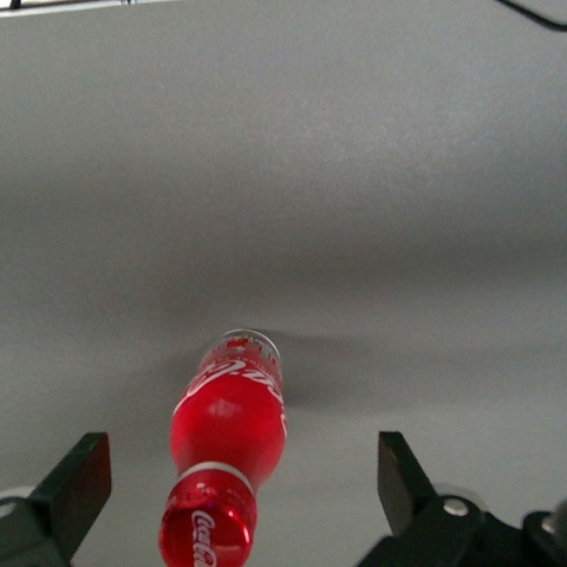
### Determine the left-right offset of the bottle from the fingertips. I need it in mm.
left by 4mm

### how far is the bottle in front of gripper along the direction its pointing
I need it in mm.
around 12mm

